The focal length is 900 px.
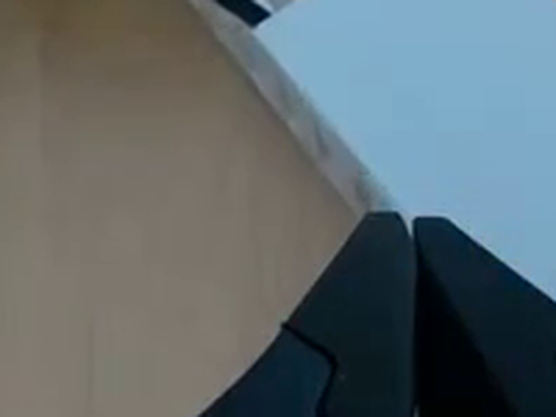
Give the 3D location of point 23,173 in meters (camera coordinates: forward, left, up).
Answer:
(0.232, 0.064, 0.009)

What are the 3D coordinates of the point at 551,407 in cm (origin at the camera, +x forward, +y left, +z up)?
(6.4, -1.9, -1.4)

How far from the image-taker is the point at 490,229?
0.510 ft

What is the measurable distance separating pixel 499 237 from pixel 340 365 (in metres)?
0.091

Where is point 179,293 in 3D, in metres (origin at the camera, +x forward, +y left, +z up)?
(0.217, 0.023, -0.019)

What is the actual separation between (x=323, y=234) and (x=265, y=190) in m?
0.018

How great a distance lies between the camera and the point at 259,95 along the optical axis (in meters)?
0.230

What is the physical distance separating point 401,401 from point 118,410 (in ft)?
0.505

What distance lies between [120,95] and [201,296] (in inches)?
2.27

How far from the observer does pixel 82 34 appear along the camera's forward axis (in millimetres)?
243

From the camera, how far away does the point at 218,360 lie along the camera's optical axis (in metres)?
0.211

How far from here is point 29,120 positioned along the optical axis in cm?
23.7

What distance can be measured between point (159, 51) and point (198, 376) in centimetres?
8.5

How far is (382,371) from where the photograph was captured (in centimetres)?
7.0

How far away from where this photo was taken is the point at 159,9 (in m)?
0.242

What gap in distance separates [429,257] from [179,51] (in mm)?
158

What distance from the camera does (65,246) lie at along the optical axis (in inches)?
8.83

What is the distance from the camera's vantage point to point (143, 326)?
0.707ft
